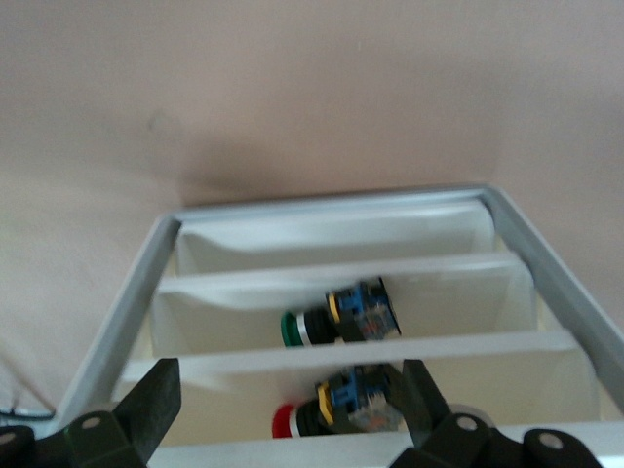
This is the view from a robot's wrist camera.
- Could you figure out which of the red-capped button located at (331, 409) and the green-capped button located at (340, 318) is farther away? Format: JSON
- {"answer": "green-capped button"}
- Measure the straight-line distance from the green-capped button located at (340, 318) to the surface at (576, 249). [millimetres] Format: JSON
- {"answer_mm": 262}
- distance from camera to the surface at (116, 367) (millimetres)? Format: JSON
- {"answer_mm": 212}
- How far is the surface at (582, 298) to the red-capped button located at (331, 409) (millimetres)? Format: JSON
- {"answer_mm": 156}
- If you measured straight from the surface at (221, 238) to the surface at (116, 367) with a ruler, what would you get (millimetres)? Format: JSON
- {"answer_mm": 134}
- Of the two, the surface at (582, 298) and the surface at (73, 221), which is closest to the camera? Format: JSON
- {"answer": "surface at (582, 298)"}
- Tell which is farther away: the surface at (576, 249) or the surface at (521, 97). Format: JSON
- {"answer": "surface at (576, 249)"}
